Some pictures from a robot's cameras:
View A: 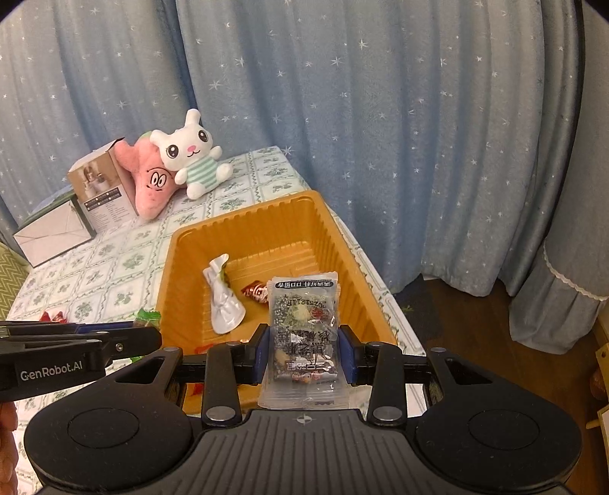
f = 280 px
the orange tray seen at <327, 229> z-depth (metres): 0.319
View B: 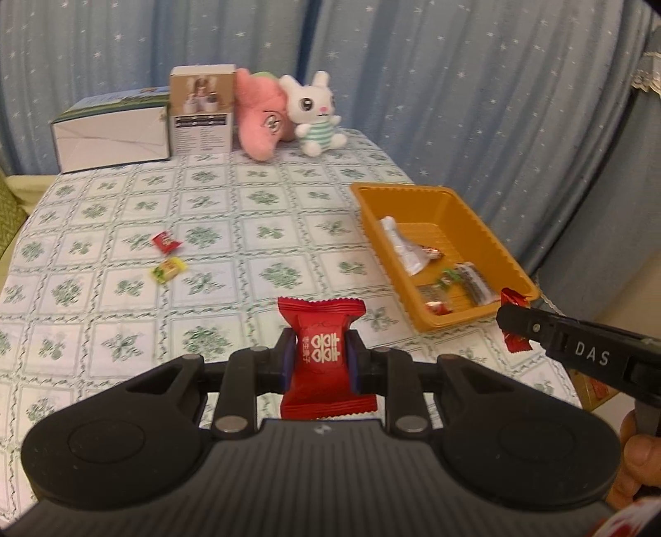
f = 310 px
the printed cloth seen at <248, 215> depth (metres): 0.472
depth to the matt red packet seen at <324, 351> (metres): 0.135
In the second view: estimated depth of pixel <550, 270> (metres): 1.074
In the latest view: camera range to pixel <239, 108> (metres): 0.595
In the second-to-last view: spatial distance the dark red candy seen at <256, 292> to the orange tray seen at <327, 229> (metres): 0.111
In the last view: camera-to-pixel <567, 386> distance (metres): 0.324
